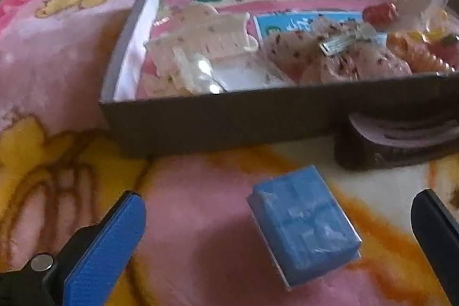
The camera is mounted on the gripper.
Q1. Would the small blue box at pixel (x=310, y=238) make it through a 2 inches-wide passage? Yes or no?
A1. Yes

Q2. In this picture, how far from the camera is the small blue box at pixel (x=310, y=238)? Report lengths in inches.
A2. 4.4 inches

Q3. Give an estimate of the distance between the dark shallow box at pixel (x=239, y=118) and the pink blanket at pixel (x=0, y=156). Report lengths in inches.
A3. 6.2 inches

